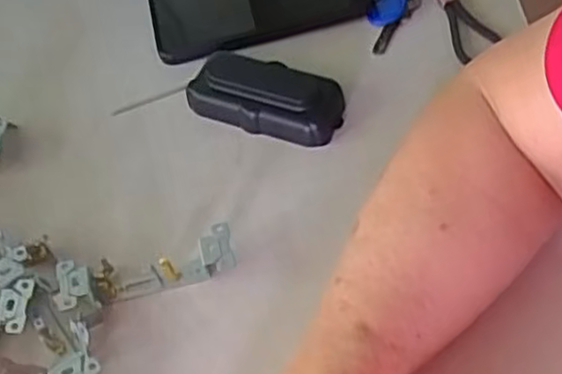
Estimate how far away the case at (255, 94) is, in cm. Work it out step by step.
Edge pixels: (190, 81), (344, 118)
True size ≈ 11.0 cm
Size in the image = sqrt((344 - 190)^2 + (118 - 81)^2) = 158 px
Focal length ≈ 690 px
Depth = focal length * true size / size in the image = 690 * 11.0 / 158 = 48.0 cm
